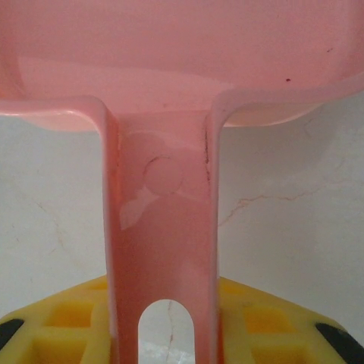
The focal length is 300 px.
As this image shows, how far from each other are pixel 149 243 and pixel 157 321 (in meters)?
0.098

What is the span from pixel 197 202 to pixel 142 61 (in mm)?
62

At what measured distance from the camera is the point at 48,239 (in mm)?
172

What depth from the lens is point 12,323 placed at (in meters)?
0.059

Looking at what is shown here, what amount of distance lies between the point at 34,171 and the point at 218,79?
131mm

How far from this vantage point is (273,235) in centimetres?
13.7

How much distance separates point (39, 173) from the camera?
17.8 cm

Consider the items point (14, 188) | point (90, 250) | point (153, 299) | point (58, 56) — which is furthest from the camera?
point (14, 188)

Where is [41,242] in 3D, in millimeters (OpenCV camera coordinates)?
(-85, 36, 174)

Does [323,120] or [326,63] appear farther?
[323,120]

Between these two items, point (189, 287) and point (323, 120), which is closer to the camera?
point (189, 287)

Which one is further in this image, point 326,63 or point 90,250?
point 90,250

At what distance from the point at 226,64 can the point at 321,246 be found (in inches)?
3.36

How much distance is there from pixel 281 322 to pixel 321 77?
0.272 ft

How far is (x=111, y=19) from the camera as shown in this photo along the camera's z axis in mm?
104

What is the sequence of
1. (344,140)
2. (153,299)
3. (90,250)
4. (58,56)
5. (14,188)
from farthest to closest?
(14,188) > (90,250) > (344,140) > (58,56) > (153,299)

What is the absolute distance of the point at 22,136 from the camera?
0.185 metres

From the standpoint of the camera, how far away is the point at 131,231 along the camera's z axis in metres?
0.069

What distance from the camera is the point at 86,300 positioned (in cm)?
7.0

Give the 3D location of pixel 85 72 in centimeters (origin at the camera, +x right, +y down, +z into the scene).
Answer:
(-3.4, -3.8, 10.2)

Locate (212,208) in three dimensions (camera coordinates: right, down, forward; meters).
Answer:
(0.007, 0.006, 0.067)

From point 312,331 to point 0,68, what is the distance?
11.7cm

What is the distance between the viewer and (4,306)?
17.8cm
